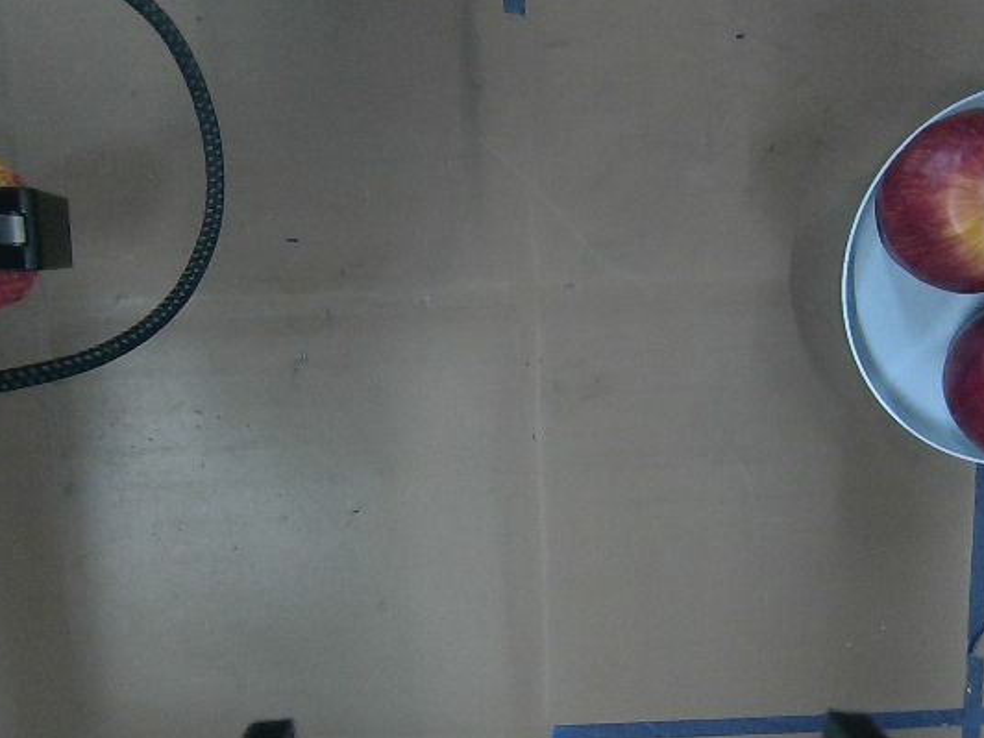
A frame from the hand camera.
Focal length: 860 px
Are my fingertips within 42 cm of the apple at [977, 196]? Yes.
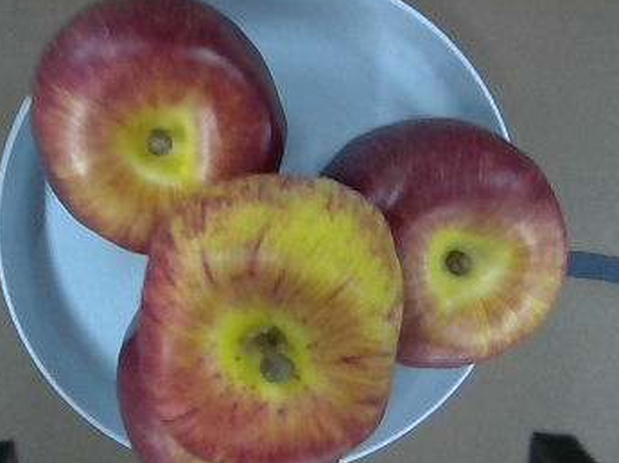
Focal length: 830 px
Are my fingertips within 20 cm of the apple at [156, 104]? Yes.
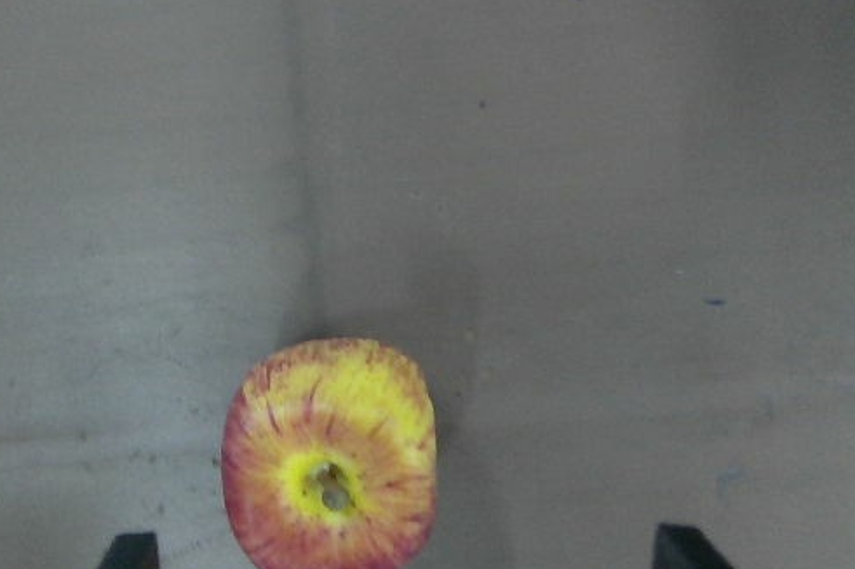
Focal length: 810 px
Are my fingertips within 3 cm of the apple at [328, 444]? No.
